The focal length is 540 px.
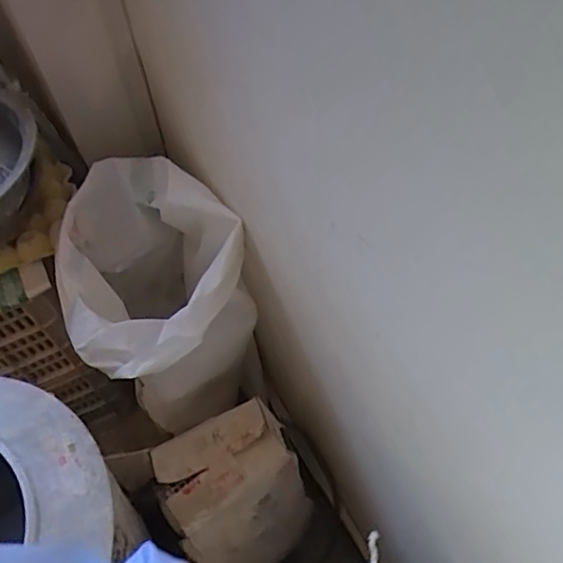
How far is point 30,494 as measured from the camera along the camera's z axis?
0.50 metres

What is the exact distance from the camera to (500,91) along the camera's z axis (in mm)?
631

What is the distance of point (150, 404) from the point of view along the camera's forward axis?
0.92 metres

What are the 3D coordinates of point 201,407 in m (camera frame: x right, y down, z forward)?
(-0.163, 0.258, 1.112)

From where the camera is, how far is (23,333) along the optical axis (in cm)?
89.7

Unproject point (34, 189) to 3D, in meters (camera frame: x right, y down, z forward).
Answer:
(-0.378, -0.142, 0.833)

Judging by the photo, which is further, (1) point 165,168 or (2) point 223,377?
(2) point 223,377

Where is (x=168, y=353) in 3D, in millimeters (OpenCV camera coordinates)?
(-137, 88, 663)

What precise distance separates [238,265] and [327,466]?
479 mm

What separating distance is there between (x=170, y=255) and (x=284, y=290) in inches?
7.91

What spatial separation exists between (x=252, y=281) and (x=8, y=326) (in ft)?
1.31

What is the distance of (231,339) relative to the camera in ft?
2.87

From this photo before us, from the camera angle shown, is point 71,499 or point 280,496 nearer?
point 71,499

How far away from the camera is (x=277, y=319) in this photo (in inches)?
37.04

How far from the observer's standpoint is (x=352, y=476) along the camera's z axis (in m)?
1.00

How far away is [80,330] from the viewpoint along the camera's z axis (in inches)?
26.35

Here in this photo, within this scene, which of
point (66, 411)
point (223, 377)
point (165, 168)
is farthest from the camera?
point (223, 377)

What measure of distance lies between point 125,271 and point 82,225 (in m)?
0.12

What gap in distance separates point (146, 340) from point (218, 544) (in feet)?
1.10

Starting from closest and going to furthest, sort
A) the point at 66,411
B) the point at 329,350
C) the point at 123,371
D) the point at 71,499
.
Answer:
the point at 71,499, the point at 66,411, the point at 123,371, the point at 329,350

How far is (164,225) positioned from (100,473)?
1.413ft

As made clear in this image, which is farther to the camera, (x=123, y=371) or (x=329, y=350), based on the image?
(x=329, y=350)

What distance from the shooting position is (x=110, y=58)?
1056mm
